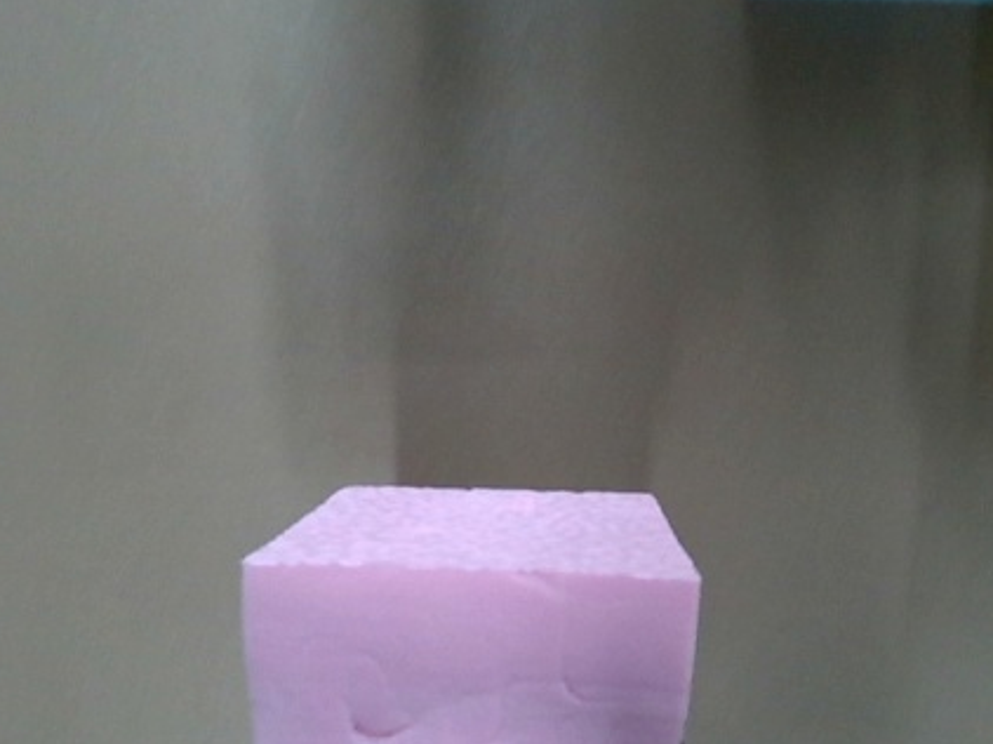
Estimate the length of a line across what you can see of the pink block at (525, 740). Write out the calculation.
Physical size ≈ 5.7 cm
Opposite edges: (255, 740), (681, 740)
Apparent size = 681 - 255 = 426 px
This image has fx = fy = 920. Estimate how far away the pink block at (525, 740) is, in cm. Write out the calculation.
Depth = focal length × physical size / apparent size = 920 × 5.7 / 426 = 12.3 cm
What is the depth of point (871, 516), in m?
0.224
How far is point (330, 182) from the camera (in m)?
0.214
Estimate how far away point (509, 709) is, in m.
0.119
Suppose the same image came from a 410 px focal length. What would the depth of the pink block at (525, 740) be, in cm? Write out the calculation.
Depth = focal length × physical size / apparent size = 410 × 5.7 / 426 = 5.5 cm
